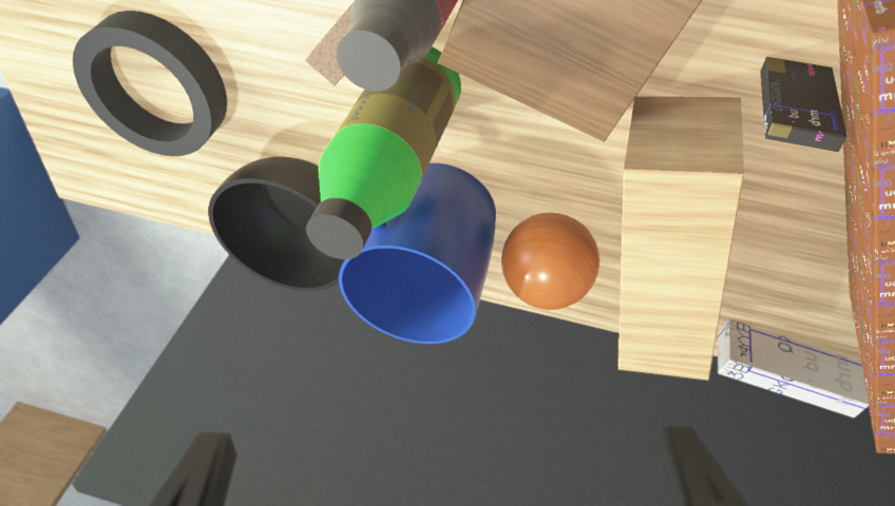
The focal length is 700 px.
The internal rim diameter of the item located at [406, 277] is 8.8 cm.
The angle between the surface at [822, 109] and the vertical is 0°.
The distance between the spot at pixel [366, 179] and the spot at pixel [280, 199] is 21.6 cm.
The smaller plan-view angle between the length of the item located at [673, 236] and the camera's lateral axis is 81°.
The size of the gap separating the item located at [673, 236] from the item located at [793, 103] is 1.8 cm.
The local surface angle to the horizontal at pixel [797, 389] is 1°.
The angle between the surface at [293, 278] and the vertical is 2°.
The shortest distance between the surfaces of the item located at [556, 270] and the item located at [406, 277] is 0.7 cm.
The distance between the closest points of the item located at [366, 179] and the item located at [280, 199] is 6.6 cm.
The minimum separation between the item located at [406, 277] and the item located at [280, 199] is 1.0 cm.
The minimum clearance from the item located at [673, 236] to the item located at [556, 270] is 1.7 cm.
